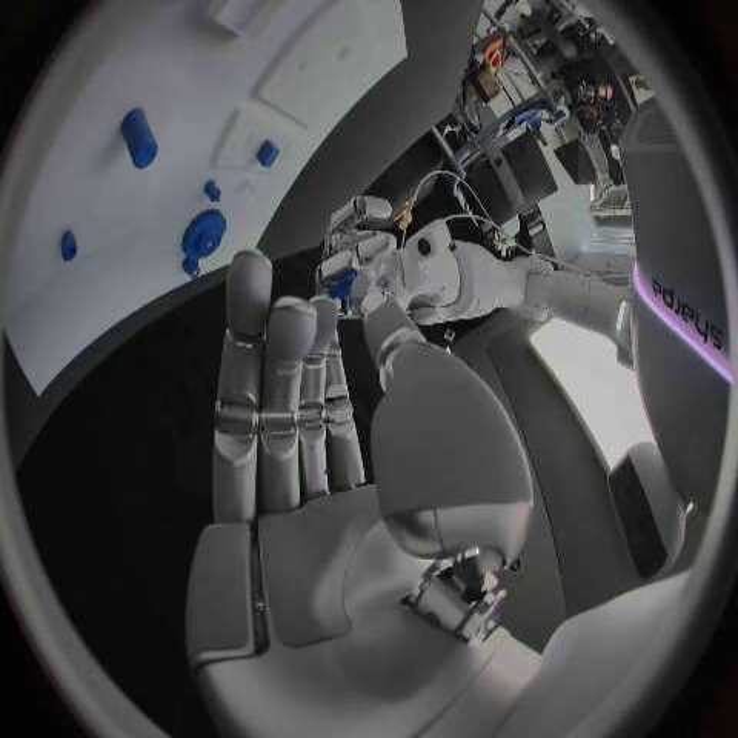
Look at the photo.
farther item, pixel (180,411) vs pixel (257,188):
pixel (180,411)
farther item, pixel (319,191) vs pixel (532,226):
pixel (532,226)
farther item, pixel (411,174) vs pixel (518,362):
pixel (518,362)
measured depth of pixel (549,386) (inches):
59
